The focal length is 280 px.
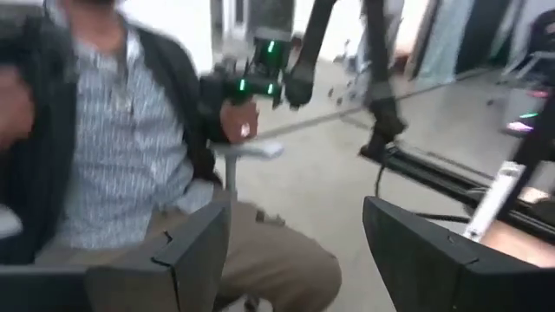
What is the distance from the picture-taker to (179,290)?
0.061 m

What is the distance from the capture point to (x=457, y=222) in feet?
1.608

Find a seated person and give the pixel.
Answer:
(114, 148)

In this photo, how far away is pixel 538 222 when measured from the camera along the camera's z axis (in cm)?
47.5

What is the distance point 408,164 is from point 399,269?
0.603 meters

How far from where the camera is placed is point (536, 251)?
441 mm

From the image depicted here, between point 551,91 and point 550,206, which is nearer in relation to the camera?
point 551,91

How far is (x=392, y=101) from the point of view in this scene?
591mm

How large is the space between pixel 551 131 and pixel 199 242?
54.1cm

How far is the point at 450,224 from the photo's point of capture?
484 millimetres

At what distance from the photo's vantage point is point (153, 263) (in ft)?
0.190

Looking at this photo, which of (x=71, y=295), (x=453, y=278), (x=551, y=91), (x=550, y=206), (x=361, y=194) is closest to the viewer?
(x=71, y=295)

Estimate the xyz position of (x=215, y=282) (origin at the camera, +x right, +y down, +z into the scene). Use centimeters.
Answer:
(-1.9, 3.9, 8.7)

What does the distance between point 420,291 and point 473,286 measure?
2.0 cm

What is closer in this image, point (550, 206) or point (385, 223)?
point (385, 223)

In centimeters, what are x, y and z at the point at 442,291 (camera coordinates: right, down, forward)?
(3.9, 3.1, 6.5)

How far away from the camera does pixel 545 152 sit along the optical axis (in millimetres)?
418

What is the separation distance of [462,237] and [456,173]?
2.081ft
